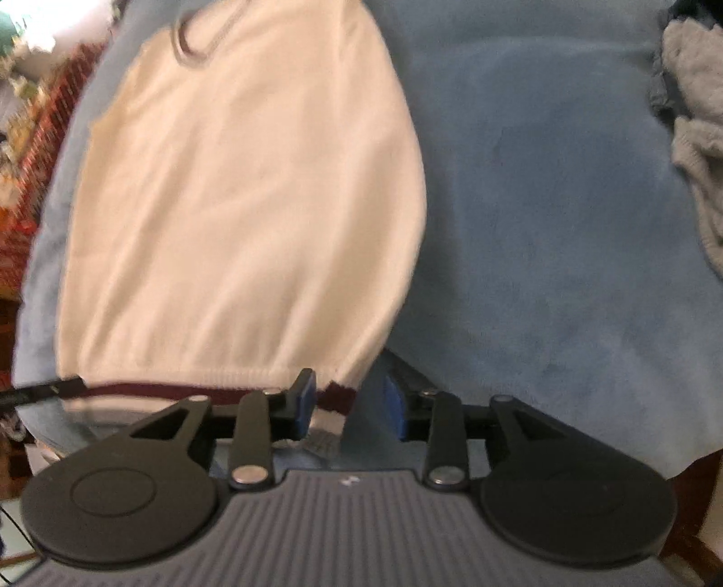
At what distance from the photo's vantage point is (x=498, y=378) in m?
0.214

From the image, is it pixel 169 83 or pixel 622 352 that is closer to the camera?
pixel 622 352

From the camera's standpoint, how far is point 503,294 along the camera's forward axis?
0.714 feet

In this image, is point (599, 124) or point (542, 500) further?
point (599, 124)

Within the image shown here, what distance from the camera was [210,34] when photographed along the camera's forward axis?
1.117 feet

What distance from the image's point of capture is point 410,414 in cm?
9.5

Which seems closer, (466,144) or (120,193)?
(466,144)

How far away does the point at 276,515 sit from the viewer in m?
0.048

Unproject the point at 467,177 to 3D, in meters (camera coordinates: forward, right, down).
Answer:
(0.231, 0.080, -0.093)

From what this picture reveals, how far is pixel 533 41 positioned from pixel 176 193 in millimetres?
380

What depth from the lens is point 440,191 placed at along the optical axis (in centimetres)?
23.8

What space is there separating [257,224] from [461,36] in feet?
0.828

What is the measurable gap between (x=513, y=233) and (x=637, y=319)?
0.115 meters

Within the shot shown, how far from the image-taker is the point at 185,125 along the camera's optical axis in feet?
1.022

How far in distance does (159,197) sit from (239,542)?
14.11 inches

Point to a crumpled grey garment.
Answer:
[696,118]

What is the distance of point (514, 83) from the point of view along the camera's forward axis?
0.700 feet

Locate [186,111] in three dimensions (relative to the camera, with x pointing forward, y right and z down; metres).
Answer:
(0.317, -0.206, -0.228)
